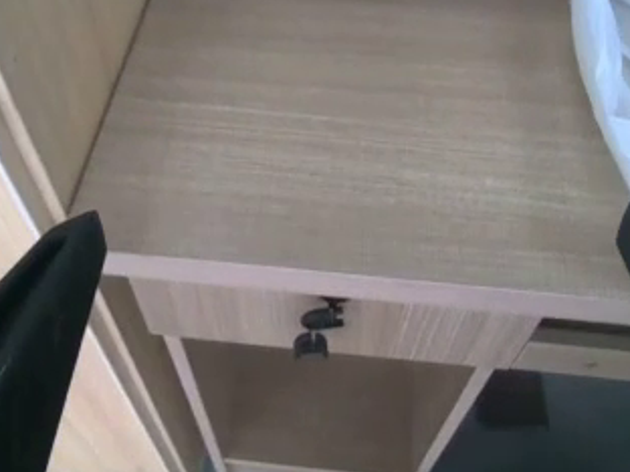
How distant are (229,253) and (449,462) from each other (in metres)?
0.782

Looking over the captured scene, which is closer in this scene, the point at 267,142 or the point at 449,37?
the point at 267,142

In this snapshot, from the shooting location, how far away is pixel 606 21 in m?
0.417

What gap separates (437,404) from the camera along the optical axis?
750mm

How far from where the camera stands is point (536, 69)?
526 mm

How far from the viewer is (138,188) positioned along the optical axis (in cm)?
44.0

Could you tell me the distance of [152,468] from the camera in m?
0.866

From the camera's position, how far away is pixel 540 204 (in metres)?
0.447

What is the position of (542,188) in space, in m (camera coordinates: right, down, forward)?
(0.153, -0.032, 0.456)

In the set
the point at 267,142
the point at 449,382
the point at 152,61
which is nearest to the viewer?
the point at 267,142

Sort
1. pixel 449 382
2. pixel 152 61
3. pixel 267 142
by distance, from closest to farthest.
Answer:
pixel 267 142, pixel 152 61, pixel 449 382

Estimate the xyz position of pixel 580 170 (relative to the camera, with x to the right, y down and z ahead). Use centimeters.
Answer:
(18.3, -4.5, 46.7)

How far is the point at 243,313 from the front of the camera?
480 mm

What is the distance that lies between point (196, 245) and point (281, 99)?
0.457 feet

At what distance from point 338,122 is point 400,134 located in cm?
4.5

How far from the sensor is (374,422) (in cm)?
96.2

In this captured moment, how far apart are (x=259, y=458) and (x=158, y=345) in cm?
33.1

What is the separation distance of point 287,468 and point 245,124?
61.1cm

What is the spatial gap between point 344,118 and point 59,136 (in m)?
0.196

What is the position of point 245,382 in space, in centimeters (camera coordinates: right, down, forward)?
(-10.3, 21.8, 98.1)

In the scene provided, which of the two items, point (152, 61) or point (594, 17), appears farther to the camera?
point (152, 61)

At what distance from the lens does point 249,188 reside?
0.444m

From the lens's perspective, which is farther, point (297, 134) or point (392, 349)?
point (392, 349)
